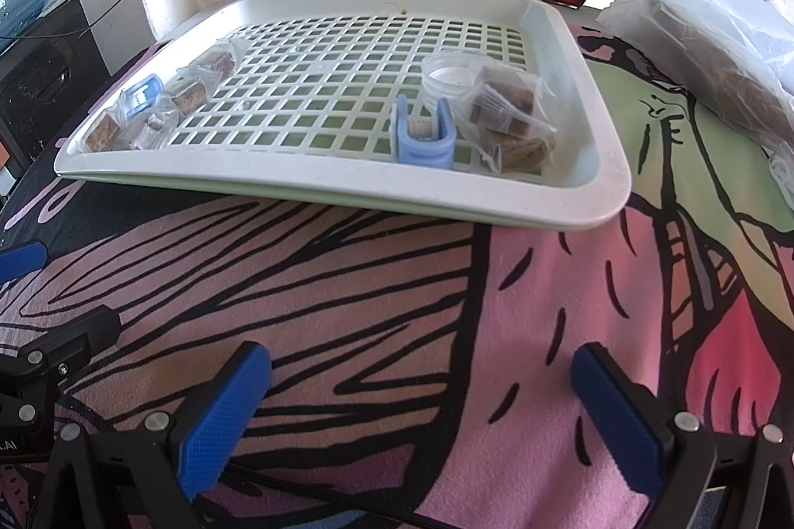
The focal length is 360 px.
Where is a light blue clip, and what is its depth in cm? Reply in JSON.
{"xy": [433, 151], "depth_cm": 12.8}
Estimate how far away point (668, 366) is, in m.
0.10
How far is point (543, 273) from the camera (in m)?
0.13
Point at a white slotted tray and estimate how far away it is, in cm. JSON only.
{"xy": [300, 125], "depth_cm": 16.9}
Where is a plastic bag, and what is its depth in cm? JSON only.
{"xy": [499, 114], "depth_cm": 13.1}
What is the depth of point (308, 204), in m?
0.15
